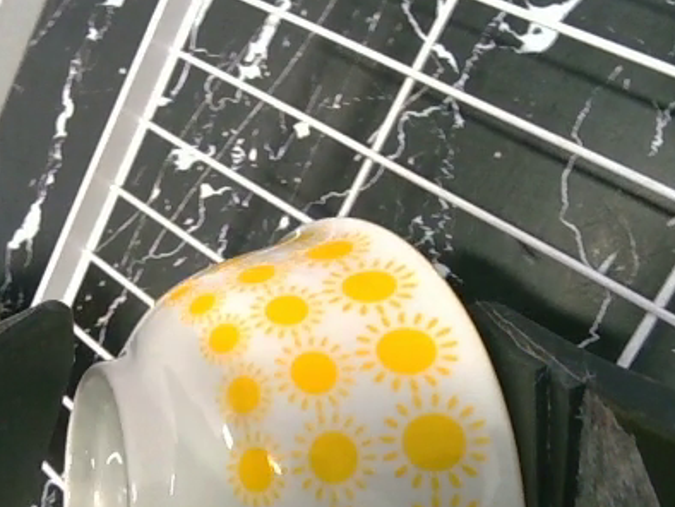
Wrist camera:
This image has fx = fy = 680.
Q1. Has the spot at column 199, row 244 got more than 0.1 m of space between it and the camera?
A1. yes

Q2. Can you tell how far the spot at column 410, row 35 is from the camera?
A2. approximately 24.0 cm

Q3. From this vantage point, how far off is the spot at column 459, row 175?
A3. approximately 23.0 cm

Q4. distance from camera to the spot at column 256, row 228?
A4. approximately 26.4 cm

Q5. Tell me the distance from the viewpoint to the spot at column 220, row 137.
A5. approximately 27.3 cm

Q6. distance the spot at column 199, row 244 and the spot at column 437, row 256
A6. approximately 9.8 cm

